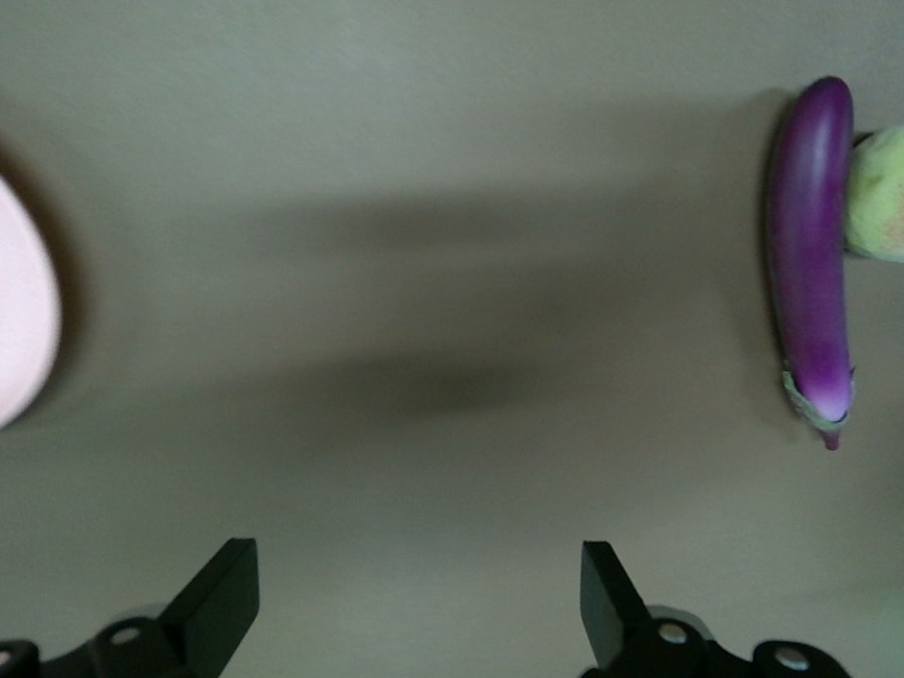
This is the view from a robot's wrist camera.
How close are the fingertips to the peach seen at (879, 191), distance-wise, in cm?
About 30.7 centimetres

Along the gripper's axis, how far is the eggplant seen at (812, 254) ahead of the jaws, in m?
About 0.157 metres

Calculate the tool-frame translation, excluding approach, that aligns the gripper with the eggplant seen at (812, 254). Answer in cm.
Right 21.5 centimetres, up 10.1 centimetres

